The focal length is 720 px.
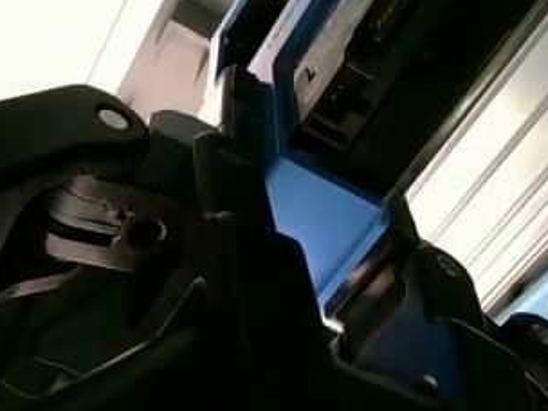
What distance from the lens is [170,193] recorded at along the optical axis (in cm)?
11.1

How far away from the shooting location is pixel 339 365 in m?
0.091

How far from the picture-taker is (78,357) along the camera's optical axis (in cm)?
174.8

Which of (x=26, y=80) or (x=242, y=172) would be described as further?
(x=26, y=80)

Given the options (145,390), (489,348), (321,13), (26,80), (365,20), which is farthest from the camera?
(26,80)

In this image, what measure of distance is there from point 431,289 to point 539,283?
0.493 metres

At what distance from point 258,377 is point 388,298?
5.7cm

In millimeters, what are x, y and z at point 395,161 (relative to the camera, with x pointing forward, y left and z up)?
(137, -23, 8)

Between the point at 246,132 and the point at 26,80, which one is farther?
the point at 26,80

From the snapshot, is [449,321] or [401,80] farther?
[401,80]

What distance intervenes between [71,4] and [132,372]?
457mm

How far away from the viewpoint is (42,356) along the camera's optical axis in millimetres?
1750

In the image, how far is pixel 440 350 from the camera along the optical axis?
4.11 inches

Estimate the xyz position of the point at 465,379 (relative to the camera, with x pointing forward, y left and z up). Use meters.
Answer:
(0.096, -0.026, -0.023)

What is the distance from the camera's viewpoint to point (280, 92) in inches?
6.08

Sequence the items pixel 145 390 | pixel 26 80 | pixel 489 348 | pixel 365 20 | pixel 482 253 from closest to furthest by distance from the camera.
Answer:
pixel 145 390 → pixel 489 348 → pixel 365 20 → pixel 26 80 → pixel 482 253

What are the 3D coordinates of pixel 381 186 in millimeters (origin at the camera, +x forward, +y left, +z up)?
(139, -21, 4)

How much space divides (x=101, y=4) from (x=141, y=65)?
5.0 cm

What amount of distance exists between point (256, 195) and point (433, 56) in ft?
0.144

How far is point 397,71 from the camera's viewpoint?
0.433 ft

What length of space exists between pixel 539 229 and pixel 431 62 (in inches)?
19.45

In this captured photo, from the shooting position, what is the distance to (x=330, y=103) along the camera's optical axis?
13.6 cm

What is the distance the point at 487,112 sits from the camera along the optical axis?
53.3 cm
